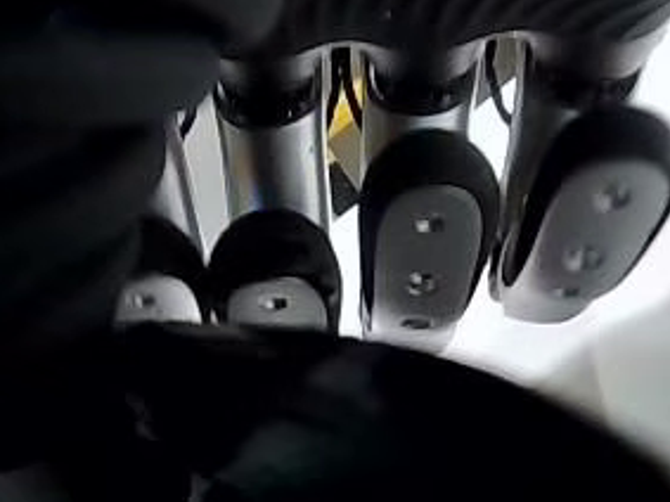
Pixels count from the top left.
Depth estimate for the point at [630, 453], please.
Somewhere near 4.3 inches.
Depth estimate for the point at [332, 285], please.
Somewhere near 4.3 inches.
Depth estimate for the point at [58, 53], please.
Somewhere near 2.5 inches.
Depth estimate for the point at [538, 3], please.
Somewhere near 3.4 inches.
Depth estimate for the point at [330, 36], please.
Somewhere near 3.3 inches.
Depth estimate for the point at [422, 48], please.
Somewhere near 3.7 inches.
